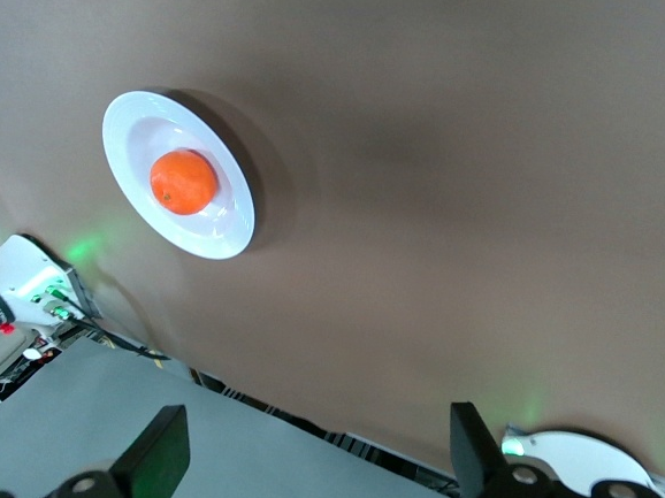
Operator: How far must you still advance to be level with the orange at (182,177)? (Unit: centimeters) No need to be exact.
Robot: 34 centimeters
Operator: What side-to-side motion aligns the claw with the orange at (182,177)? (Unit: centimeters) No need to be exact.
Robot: left by 17 centimeters
